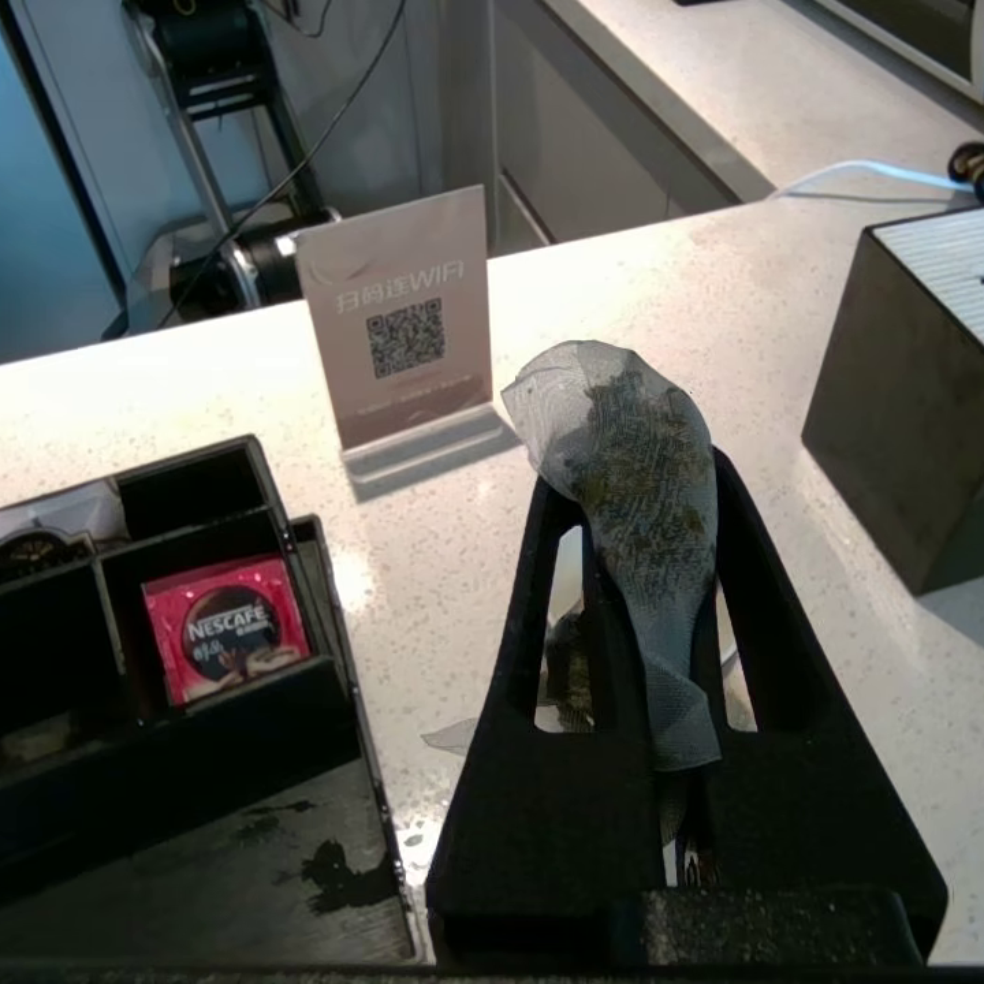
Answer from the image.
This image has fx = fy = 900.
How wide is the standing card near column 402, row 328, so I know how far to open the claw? 3.8 in
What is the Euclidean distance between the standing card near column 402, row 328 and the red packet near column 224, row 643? 7.7 in
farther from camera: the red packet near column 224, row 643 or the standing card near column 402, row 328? the standing card
